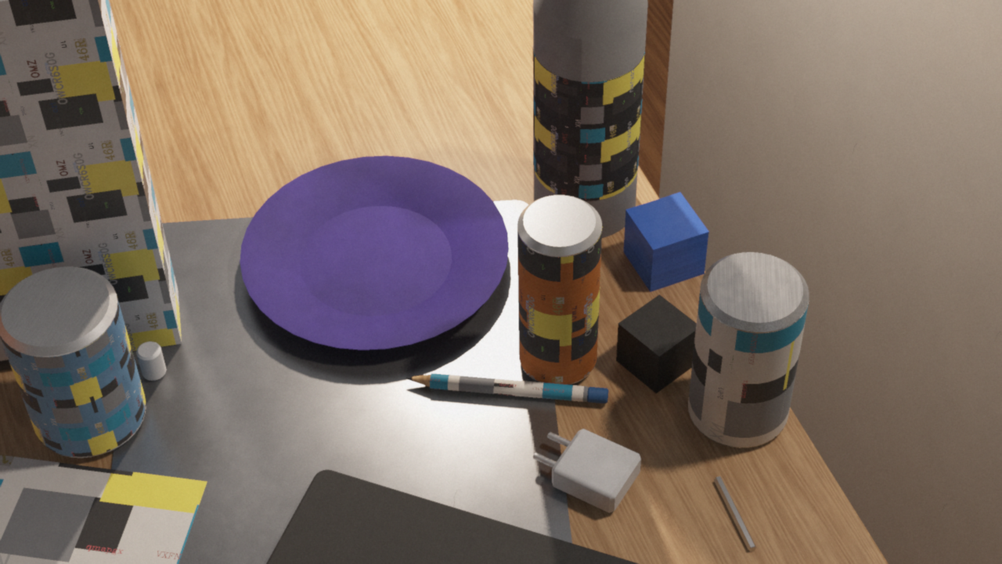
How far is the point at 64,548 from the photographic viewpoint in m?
1.028

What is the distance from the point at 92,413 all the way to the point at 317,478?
0.147m

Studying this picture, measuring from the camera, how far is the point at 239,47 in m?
1.361

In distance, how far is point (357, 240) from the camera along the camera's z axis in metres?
1.201

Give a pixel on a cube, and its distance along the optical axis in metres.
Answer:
[656, 343], 1.086 metres

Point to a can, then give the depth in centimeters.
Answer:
(73,361), 100.5 centimeters

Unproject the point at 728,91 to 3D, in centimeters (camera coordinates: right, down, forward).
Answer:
(23.2, -19.5, 169.1)

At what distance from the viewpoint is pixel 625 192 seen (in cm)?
118.6

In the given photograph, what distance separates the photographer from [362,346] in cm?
111.5

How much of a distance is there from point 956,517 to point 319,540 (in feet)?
2.235

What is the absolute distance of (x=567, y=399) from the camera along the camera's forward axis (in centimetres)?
109.7

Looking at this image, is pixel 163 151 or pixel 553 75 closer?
pixel 553 75

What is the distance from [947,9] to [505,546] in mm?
549

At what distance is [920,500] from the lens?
4.991 ft

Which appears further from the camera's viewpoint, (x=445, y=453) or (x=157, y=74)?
(x=157, y=74)

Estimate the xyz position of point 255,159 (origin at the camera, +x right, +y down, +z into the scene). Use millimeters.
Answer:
(-188, -94, 1269)

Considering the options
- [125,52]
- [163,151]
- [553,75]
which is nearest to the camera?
[553,75]

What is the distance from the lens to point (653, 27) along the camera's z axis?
2764 millimetres

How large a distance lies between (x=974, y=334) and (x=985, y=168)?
15.6cm
